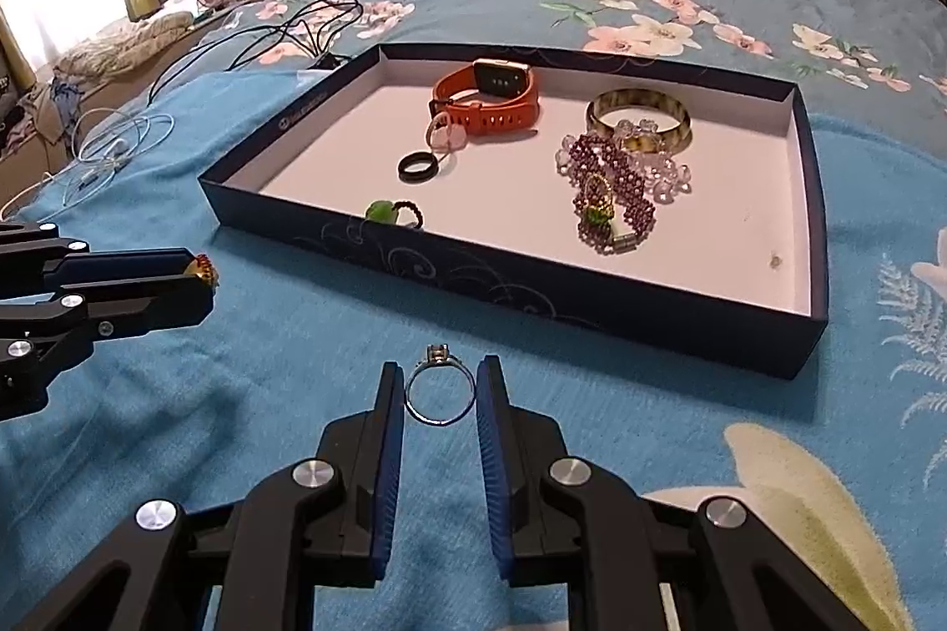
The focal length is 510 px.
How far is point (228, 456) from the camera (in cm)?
16.7
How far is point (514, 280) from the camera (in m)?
0.183
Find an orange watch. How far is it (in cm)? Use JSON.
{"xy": [510, 82], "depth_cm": 31.2}
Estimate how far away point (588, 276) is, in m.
0.162
